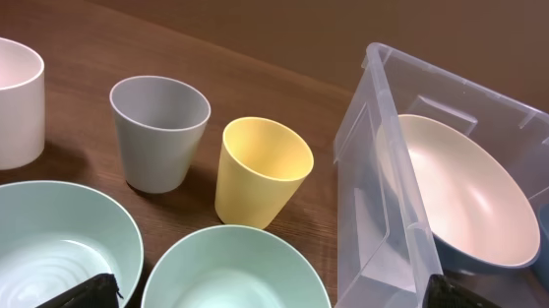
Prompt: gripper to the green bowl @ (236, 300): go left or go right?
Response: left

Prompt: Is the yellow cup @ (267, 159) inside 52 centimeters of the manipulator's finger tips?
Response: yes

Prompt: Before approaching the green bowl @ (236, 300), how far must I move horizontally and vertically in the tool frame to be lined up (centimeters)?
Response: left: 2.7, then down: 11.9

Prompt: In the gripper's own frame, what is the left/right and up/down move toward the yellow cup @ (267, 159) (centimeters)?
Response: left: 0.6, then down: 4.6

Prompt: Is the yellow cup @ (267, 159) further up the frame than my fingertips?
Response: yes

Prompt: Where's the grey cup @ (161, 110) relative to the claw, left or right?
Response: left

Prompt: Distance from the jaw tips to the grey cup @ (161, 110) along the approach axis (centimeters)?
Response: 22.0

